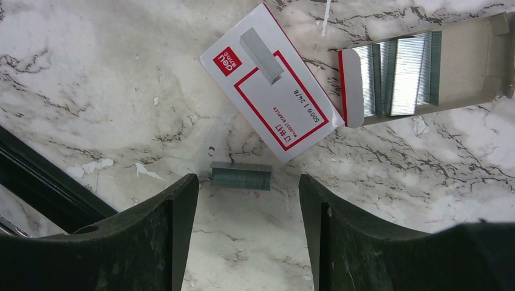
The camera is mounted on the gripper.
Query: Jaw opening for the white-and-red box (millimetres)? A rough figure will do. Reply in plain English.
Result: roughly 38 mm
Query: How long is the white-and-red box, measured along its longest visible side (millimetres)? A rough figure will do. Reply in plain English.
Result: Roughly 68 mm.
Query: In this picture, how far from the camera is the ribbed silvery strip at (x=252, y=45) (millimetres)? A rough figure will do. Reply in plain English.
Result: The camera is 120 mm from the ribbed silvery strip at (x=252, y=45).
